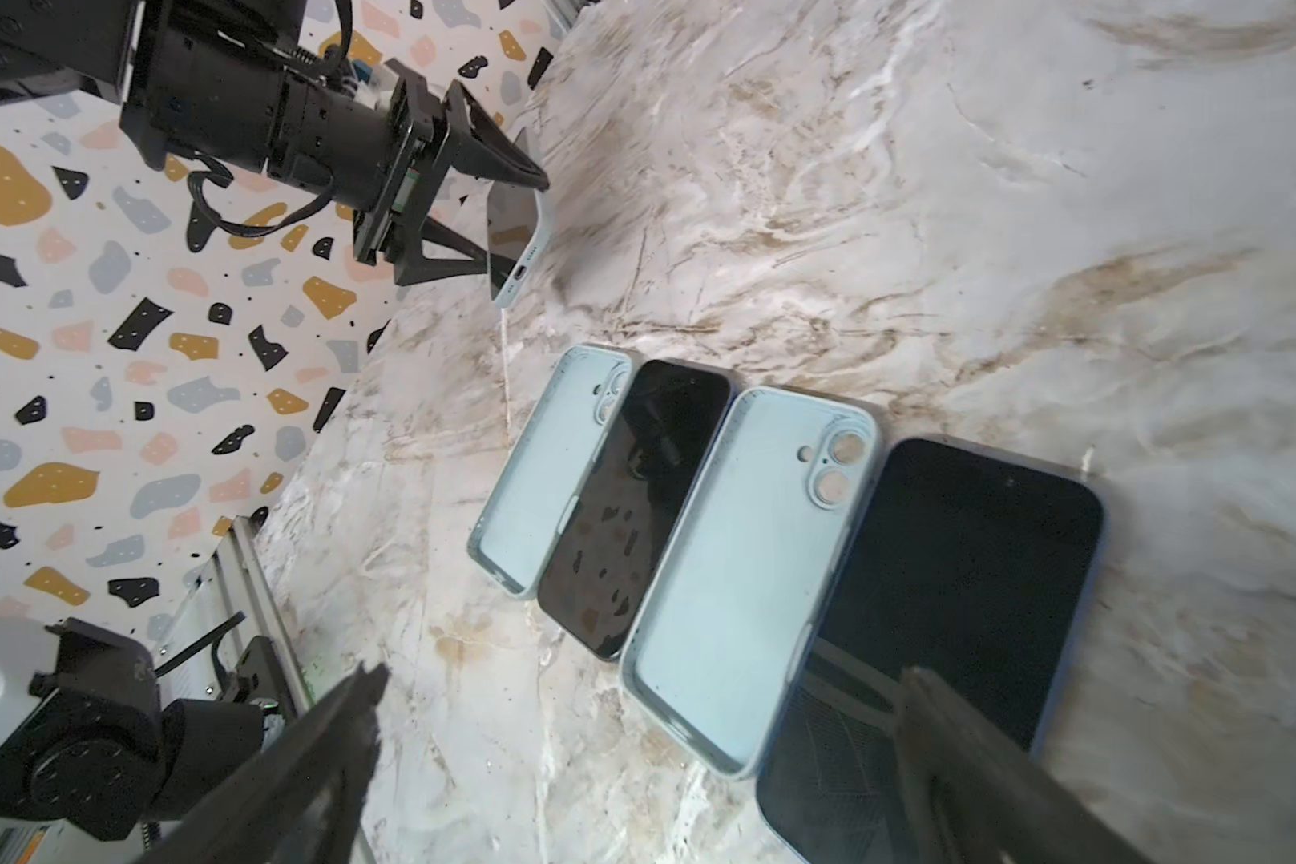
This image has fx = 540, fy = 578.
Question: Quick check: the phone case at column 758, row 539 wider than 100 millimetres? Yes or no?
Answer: No

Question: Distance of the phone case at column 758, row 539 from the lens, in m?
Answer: 0.245 metres

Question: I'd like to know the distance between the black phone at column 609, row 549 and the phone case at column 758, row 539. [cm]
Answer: 8.3 centimetres

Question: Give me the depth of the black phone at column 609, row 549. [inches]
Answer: 11.3 inches

